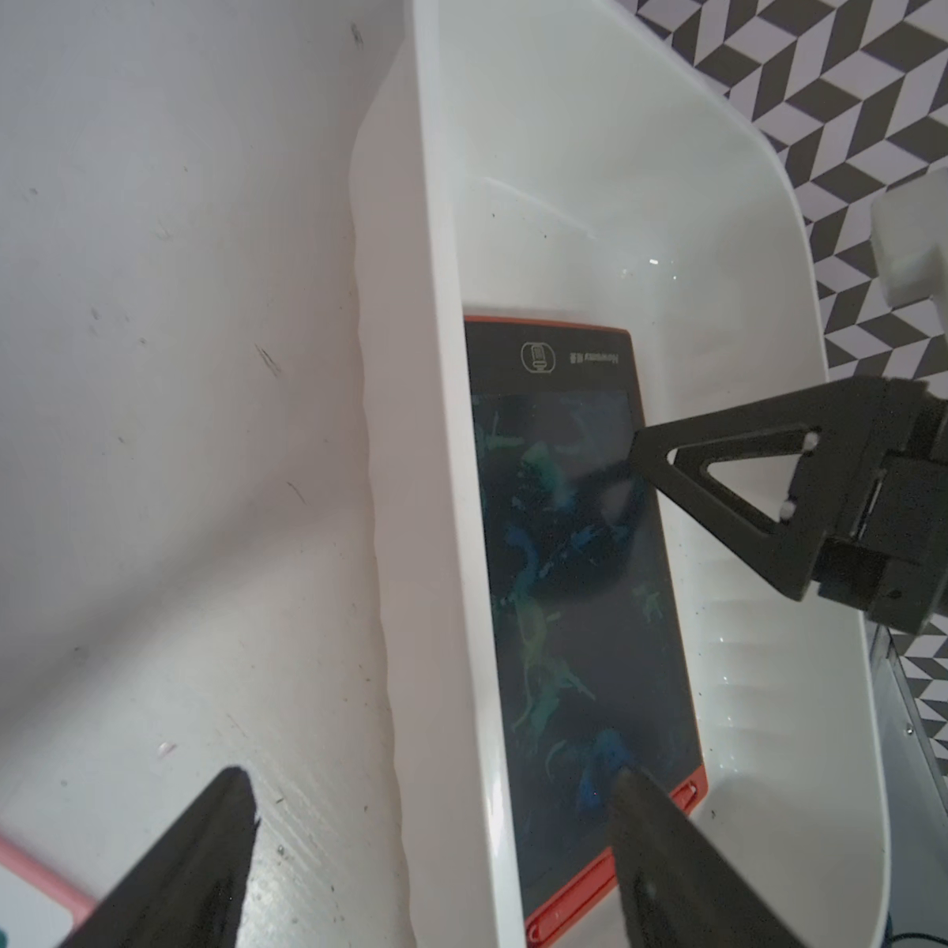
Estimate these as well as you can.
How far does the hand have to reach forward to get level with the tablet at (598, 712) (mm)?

90 mm

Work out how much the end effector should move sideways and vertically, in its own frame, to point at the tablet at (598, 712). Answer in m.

right by 0.078 m and down by 0.076 m

